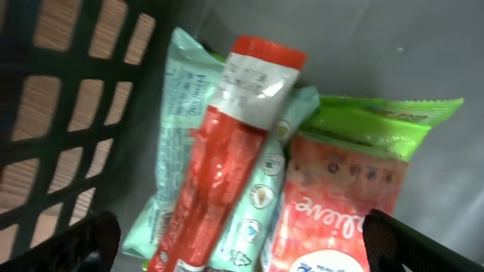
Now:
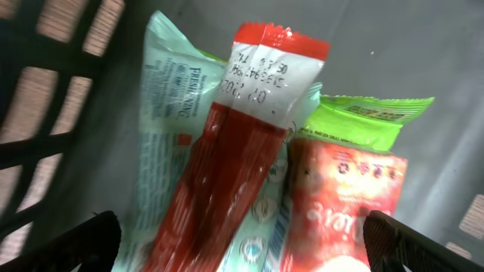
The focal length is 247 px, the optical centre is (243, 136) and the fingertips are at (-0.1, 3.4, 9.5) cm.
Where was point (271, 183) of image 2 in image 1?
[267, 174]
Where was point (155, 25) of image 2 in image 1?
[176, 38]
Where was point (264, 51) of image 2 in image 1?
[249, 62]
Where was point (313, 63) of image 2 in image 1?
[289, 72]
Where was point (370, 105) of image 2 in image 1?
[383, 106]
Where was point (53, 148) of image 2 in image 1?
[106, 134]
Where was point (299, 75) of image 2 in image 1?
[276, 82]
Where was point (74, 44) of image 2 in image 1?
[115, 58]
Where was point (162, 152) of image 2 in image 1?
[176, 142]
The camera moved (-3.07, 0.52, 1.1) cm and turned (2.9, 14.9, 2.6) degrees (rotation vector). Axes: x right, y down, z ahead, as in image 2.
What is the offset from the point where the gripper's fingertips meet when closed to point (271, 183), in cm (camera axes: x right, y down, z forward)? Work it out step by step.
Match in image 1: (267, 174)
Lens distortion: small
Without the rotation = (267, 174) rotated by (-2.9, -14.9, -2.6) degrees = (204, 188)
Disparity in x = 204 − 271 = -67 px
Pixels from centre = 204 − 243 = -39 px
Depth = (focal length × move right − pixels from centre × move ahead) ÷ disparity = (247 × (-3.07) − (-39) × 1.1) ÷ (-67) = (-758.29 − (-42.9)) ÷ (-67) = -715.39 ÷ (-67) = 10.7 cm
Right of the camera = (x − centre x) × depth ÷ focal length = (271 − 243) × 10.7 ÷ 247 = 1.2 cm
Down from the camera = (y − centre y) × depth ÷ focal length = (183 − 136) × 10.7 ÷ 247 = 2.0 cm
Offset = (right, down, depth) − fingertips = (1.2, 2.0, 10.7) − (-0.1, 3.4, 9.5) = (1.3, -1.4, 1.2) cm
If I closed now, would that point be between the fingertips? no
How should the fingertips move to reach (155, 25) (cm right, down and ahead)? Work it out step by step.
Match in image 1: (176, 38)
Lens distortion: small
Without the rotation = (176, 38) rotated by (-2.9, -14.9, -2.6) degrees = (97, 47)
Disparity in x = 97 − 155 = -58 px
Pixels from centre = 97 − 243 = -146 px
Depth = (focal length × move right − pixels from centre × move ahead) ÷ disparity = (247 × (-3.07) − (-146) × 1.1) ÷ (-58) = (-758.29 − (-160.6)) ÷ (-58) = -597.69 ÷ (-58) = 10.3 cm
Right of the camera = (x − centre x) × depth ÷ focal length = (155 − 243) × 10.3 ÷ 247 = -3.7 cm
Down from the camera = (y − centre y) × depth ÷ focal length = (25 − 136) × 10.3 ÷ 247 = -4.6 cm
Offset = (right, down, depth) − fingertips = (-3.7, -4.6, 10.3) − (-0.1, 3.4, 9.5) = (-3.6, -8.0, 0.8) cm
If I closed now, would that point be between the fingertips? no
